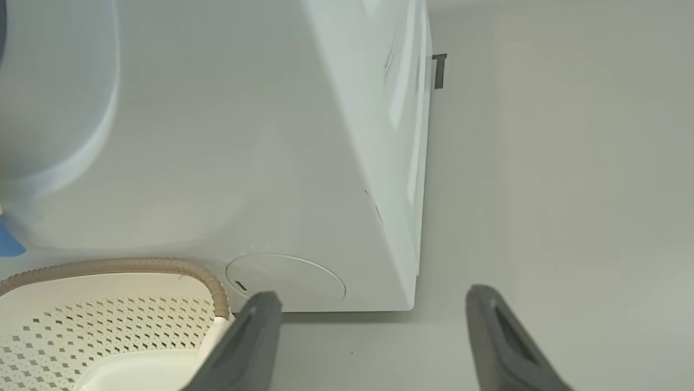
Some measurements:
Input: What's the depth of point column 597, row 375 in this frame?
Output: 38.0 cm.
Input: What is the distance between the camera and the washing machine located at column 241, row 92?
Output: 25.9 cm.
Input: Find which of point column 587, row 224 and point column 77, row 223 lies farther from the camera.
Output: Point column 587, row 224.
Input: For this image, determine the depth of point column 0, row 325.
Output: 45.8 cm.
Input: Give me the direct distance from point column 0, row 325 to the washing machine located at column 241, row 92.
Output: 39.1 cm.
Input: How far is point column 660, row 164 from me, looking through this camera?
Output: 50.5 cm.
